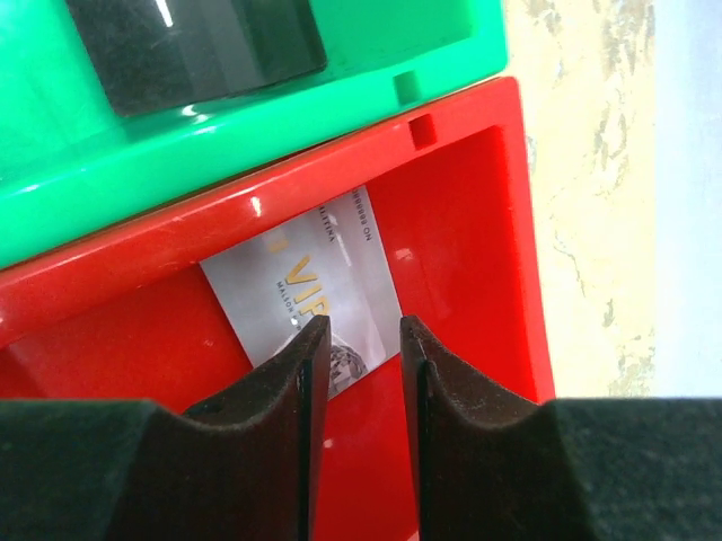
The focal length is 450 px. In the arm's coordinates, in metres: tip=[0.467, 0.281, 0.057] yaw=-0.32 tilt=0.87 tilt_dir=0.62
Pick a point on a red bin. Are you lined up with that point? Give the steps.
Red bin: at (474, 225)
Where the gripper would land if lowered straight down: (318, 301)
Offset right in the picture ≈ 0.025 m
Offset up in the picture ≈ 0.033 m
Picture right, in the arm's axes = (cos(yaw), sin(yaw)) = (cos(-0.32), sin(-0.32)) = (0.949, -0.315)
Picture up, in the arm's axes = (-sin(yaw), cos(yaw)) = (0.315, 0.949)
Move = offset right * picture right + offset up * picture up = 0.025 * (0.949, -0.315) + 0.033 * (0.315, 0.949) = (0.034, 0.023) m
Goal = tip + move = (0.467, 0.281) + (0.034, 0.023) = (0.501, 0.304) m
Length of the move = sqrt(0.034^2 + 0.023^2) = 0.041 m
Lined up (within 0.02 m)? 0.041 >= 0.02, so no
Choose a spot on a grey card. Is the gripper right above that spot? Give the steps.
Grey card: at (305, 282)
Where the gripper would land if lowered straight down: (318, 301)
Offset right in the picture ≈ -0.006 m
Offset up in the picture ≈ 0.009 m
Picture right, in the arm's axes = (cos(yaw), sin(yaw)) = (cos(-0.32), sin(-0.32)) = (0.949, -0.315)
Picture up, in the arm's axes = (-sin(yaw), cos(yaw)) = (0.315, 0.949)
Move = offset right * picture right + offset up * picture up = -0.006 * (0.949, -0.315) + 0.009 * (0.315, 0.949) = (-0.003, 0.010) m
Goal = tip + move = (0.467, 0.281) + (-0.003, 0.010) = (0.464, 0.291) m
Length of the move = sqrt((-0.003)^2 + 0.010^2) = 0.010 m
Lined up (within 0.02 m)? 0.010 < 0.02, so yes
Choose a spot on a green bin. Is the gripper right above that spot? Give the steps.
Green bin: at (282, 125)
Where the gripper would land if lowered straight down: (318, 301)
Offset right in the picture ≈ -0.044 m
Offset up in the picture ≈ 0.058 m
Picture right, in the arm's axes = (cos(yaw), sin(yaw)) = (cos(-0.32), sin(-0.32)) = (0.949, -0.315)
Picture up, in the arm's axes = (-sin(yaw), cos(yaw)) = (0.315, 0.949)
Move = offset right * picture right + offset up * picture up = -0.044 * (0.949, -0.315) + 0.058 * (0.315, 0.949) = (-0.023, 0.069) m
Goal = tip + move = (0.467, 0.281) + (-0.023, 0.069) = (0.444, 0.350) m
Length of the move = sqrt((-0.023)^2 + 0.069^2) = 0.073 m
Lined up (within 0.02 m)? 0.073 >= 0.02, so no
